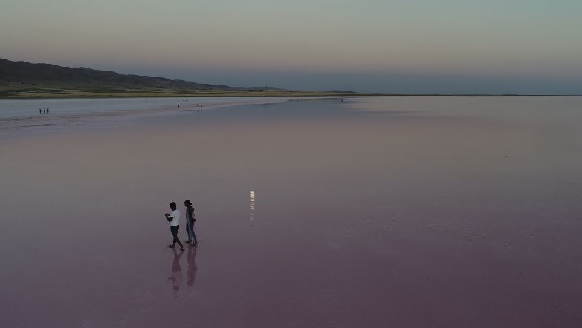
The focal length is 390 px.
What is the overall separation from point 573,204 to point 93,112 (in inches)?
2653

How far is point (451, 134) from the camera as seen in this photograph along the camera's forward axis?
3431 centimetres

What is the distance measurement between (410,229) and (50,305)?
27.9 ft

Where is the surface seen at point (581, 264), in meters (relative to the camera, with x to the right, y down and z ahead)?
(6.53, 2.26, 8.56)

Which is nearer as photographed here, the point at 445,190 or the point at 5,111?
the point at 445,190

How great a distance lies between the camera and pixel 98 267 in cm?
877

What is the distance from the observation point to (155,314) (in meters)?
7.01

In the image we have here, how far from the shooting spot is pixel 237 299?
7455mm

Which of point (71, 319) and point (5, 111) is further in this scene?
point (5, 111)

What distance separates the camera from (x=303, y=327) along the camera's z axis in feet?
21.6

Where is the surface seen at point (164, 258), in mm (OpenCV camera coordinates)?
(-2934, 2185, 9316)

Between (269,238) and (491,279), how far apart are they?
5267 millimetres

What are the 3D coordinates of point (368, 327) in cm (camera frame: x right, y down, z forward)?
(129, 271, 654)

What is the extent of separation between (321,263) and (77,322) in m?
4.74

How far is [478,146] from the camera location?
2677 cm

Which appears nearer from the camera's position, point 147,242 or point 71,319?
point 71,319

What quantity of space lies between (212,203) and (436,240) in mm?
7223

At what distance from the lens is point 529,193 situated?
1427cm

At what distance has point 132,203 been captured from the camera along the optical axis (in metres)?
13.4

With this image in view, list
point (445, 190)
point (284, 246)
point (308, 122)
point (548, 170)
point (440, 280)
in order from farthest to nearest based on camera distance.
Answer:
point (308, 122) → point (548, 170) → point (445, 190) → point (284, 246) → point (440, 280)

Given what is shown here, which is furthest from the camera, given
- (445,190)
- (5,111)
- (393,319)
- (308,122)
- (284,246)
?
(5,111)

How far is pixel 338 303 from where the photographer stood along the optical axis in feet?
23.8

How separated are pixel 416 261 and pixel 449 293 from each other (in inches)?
55.9
